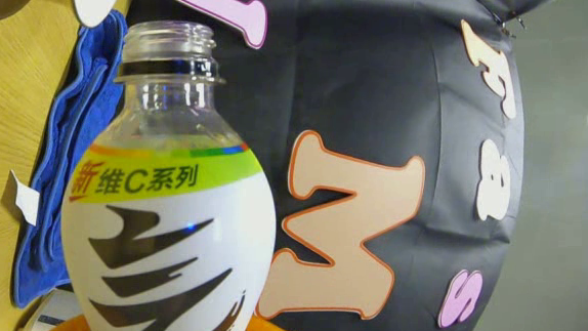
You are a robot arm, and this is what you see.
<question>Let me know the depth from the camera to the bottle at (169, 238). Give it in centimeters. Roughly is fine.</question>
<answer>6 cm</answer>
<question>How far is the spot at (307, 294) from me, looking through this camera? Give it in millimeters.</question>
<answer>724 mm</answer>
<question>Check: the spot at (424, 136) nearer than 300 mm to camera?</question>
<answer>no</answer>
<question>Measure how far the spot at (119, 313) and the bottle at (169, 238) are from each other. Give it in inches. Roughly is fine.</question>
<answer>1 in</answer>
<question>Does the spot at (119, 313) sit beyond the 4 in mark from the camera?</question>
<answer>no</answer>
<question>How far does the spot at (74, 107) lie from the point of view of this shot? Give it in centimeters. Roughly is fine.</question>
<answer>28 cm</answer>
